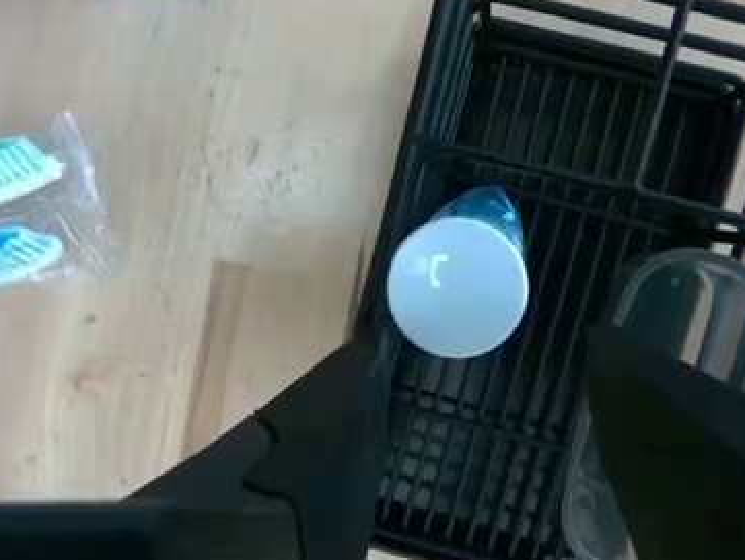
How wide is the white cap, for grasping purposes in centimetres? Return JSON.

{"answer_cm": 2.2}

Depth reading at the white cap in centimetres? Return JSON.

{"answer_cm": 10.6}

